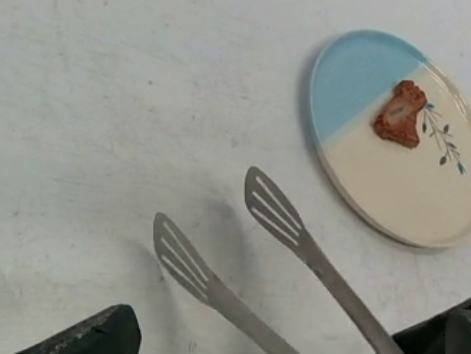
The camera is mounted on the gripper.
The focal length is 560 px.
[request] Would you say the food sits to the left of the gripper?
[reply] No.
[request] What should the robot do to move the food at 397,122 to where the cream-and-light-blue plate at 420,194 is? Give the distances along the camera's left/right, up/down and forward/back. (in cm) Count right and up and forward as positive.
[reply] 2.0, -6.1, 0.2
